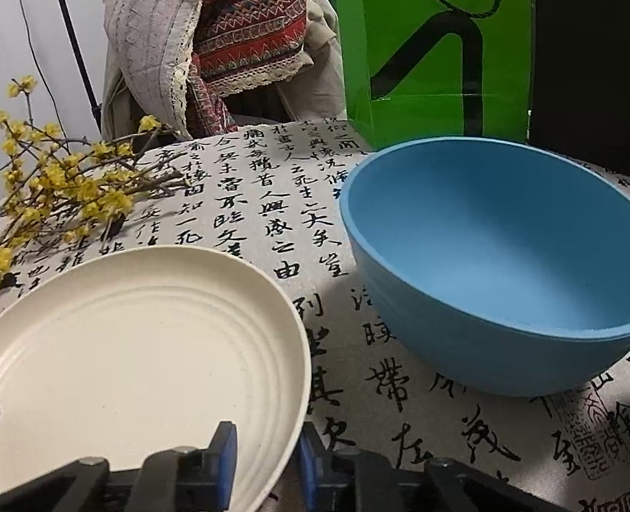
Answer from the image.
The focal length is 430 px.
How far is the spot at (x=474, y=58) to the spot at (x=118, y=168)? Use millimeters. ~334 millimeters
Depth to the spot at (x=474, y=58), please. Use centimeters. ~35.9 centimeters
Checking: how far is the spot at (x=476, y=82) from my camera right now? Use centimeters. ~37.5 centimeters
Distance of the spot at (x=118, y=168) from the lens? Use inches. ~12.8 inches
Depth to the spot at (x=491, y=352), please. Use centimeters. ~12.9 centimeters
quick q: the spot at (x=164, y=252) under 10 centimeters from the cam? no
